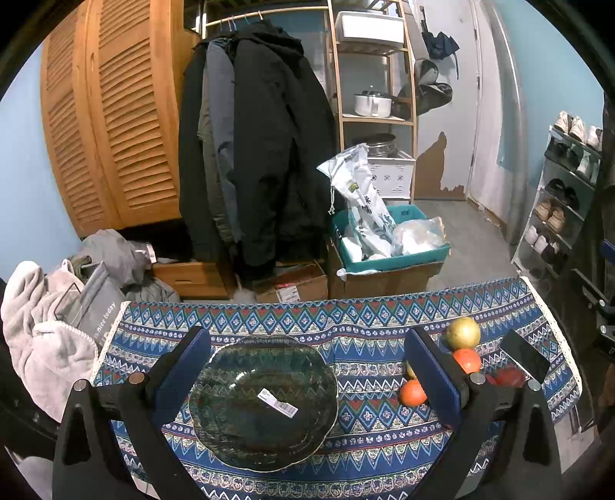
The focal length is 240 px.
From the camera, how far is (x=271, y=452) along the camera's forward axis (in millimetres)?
258

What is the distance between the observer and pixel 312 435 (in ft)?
0.897

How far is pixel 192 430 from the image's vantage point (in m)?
0.293

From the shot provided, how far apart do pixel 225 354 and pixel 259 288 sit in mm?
515

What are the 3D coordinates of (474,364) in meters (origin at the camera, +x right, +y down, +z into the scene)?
(0.297, 0.186, 0.305)

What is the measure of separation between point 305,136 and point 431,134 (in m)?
1.359

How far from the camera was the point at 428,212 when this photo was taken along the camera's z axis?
157.0 centimetres

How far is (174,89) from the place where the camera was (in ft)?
1.551

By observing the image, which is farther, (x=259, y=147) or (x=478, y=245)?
(x=478, y=245)

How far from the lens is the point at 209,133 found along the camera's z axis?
1.721 feet

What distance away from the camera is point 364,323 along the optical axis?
0.443m

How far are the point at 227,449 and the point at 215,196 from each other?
604 mm

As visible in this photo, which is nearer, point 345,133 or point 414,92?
point 414,92

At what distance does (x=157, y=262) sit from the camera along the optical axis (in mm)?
905

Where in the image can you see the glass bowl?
[263,402]

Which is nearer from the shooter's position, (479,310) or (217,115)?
(479,310)

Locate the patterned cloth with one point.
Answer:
(365, 319)

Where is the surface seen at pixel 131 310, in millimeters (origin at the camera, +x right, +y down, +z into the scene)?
(-454, 135, 482)

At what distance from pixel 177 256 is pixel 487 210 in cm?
218.1
